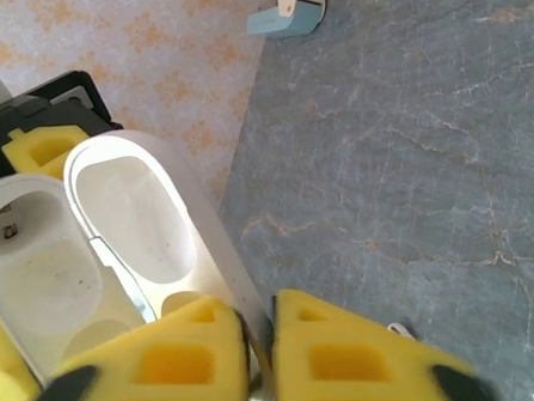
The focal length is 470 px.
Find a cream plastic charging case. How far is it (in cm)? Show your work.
Location: (75, 261)
Edges: (20, 351), (231, 242)
Size in the image = √((231 − 20)² + (351 − 242)²) = 237 px
Real size ≈ 4.4 cm
Depth = focal length × real size / size in the image = 470 × 4.4 / 237 = 8.7 cm
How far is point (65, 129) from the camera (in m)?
0.136
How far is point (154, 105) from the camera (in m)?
0.713
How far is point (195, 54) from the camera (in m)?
0.712
